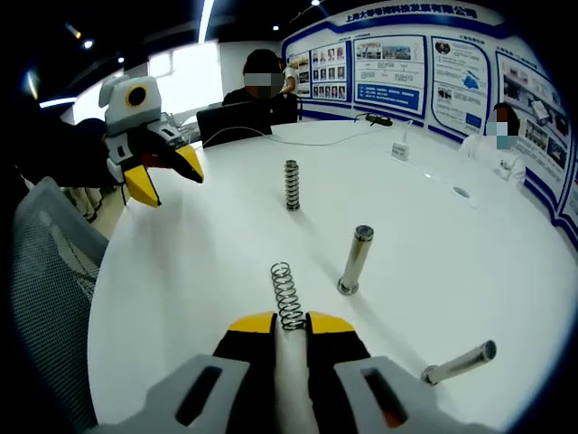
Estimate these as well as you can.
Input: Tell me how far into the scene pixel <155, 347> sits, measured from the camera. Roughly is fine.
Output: ~0.09m
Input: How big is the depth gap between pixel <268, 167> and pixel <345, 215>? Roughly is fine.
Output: ~0.12m
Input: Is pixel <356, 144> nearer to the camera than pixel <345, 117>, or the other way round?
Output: Pixel <356, 144>
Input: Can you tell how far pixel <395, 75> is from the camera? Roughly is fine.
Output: ~1.49m
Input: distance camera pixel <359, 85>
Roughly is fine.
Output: ~2.03m
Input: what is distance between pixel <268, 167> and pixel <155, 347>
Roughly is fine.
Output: ~0.31m
